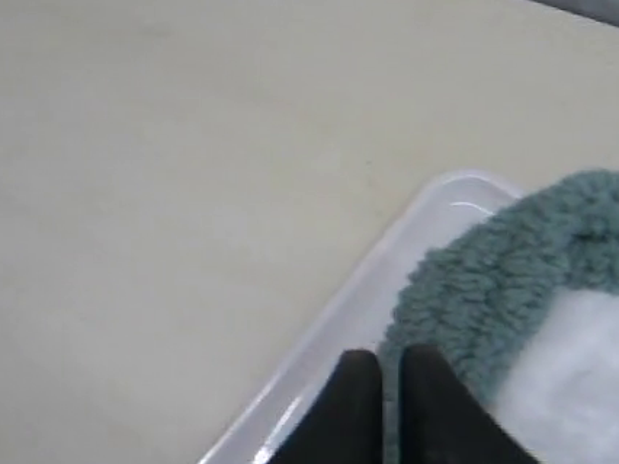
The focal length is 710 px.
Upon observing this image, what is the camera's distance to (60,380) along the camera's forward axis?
37.9cm

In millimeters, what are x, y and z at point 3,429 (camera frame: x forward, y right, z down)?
(372, -151, 98)

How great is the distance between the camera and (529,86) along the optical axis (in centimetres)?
42.4

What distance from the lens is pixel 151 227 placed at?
1.346 ft

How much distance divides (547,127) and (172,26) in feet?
0.799

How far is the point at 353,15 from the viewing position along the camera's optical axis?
18.05 inches

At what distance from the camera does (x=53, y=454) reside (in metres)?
0.364

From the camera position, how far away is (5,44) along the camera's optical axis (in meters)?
0.476

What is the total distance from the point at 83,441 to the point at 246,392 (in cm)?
8.2

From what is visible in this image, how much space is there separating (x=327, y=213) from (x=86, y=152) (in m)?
0.150

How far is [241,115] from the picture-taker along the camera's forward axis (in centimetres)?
43.5

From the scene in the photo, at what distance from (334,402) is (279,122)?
1.139 ft

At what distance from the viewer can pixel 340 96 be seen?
0.434m

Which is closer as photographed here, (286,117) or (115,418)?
(115,418)

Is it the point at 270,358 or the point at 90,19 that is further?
the point at 90,19

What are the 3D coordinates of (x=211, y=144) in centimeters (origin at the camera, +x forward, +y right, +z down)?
(42.9, -5.8, -5.2)

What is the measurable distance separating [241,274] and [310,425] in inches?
12.03

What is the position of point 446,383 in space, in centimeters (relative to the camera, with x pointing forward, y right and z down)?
(9.9, 1.9, 2.1)

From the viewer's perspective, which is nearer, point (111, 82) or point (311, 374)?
point (311, 374)

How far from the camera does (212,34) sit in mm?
463
